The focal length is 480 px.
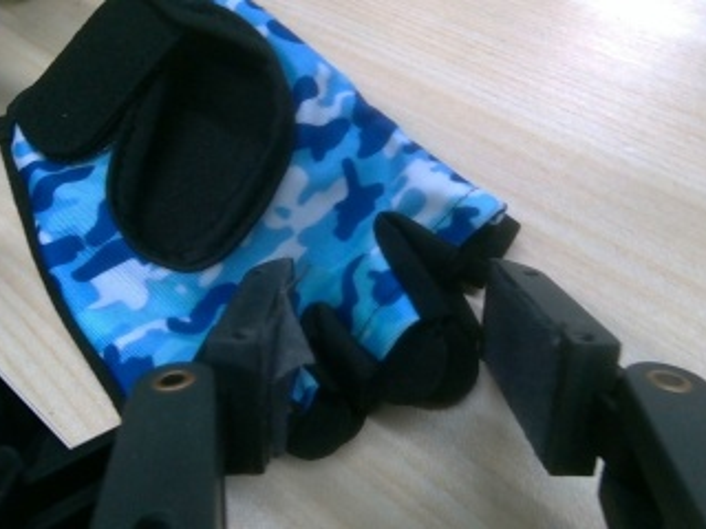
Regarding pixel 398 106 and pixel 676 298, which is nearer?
pixel 676 298

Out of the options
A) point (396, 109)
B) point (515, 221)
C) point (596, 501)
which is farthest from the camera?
point (396, 109)

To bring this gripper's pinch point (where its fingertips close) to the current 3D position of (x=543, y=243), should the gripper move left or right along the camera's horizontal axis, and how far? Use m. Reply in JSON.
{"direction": "right", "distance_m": 0.041}

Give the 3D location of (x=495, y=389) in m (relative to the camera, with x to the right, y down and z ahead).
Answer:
(0.032, 0.028, 0.108)

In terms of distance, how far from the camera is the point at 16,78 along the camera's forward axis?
0.543 feet

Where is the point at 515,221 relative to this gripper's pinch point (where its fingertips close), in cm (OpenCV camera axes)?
(3.4, -1.7, 1.0)

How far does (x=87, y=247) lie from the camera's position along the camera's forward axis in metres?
0.111

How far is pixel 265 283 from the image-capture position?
8.4cm

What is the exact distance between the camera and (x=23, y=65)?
16.8cm

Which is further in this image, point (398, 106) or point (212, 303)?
point (398, 106)

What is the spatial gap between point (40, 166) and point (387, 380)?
0.100m

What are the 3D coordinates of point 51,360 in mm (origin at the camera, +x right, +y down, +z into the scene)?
(-78, 25, 122)

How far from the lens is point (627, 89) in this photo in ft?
0.455

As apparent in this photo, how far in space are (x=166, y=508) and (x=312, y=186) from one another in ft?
0.246

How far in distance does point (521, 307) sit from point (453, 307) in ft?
0.054

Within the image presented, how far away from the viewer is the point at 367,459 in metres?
0.104

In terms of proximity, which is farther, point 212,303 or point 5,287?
point 5,287

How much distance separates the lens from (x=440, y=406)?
0.107 m

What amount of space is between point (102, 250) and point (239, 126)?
43 mm

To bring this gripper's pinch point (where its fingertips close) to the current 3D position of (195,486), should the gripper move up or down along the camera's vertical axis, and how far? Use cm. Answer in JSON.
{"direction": "down", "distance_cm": 1.6}

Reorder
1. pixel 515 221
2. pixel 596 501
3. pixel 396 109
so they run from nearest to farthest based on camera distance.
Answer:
pixel 596 501, pixel 515 221, pixel 396 109

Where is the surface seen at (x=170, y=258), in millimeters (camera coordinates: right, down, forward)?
(-42, -1, 109)

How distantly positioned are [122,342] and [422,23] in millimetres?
133

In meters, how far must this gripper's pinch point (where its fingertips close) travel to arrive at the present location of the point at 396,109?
0.062

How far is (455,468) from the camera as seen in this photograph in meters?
0.102

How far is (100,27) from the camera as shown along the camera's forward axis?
0.117 metres

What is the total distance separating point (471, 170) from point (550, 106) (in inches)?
1.27
